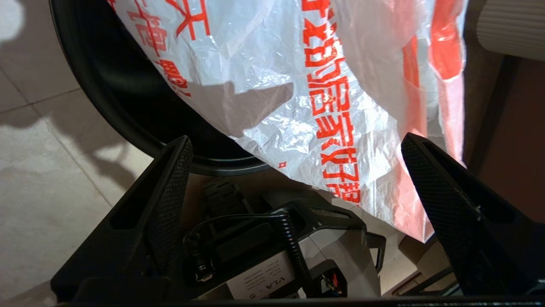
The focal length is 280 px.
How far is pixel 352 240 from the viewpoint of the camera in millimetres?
505

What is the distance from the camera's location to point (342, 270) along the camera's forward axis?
19.90 inches

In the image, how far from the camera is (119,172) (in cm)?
51.8

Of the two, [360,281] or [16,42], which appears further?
[360,281]

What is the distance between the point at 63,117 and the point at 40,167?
9.6 centimetres

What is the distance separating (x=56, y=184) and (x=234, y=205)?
307 mm

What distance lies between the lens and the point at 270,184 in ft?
2.160

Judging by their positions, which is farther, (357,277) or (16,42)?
(357,277)

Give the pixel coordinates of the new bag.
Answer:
(298, 85)

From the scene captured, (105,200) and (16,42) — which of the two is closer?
(16,42)

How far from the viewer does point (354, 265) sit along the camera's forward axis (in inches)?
20.67

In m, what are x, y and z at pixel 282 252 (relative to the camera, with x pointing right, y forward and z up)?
(0.014, 0.419, -0.145)

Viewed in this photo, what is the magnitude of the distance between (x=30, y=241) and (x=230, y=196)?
0.371 m

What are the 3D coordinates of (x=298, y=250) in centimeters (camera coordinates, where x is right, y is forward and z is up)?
(3.8, 41.3, -13.9)

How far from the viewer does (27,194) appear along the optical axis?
0.460 m

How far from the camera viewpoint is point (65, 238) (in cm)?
53.1

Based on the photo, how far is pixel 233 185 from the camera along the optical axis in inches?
22.59

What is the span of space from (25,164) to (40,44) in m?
0.189
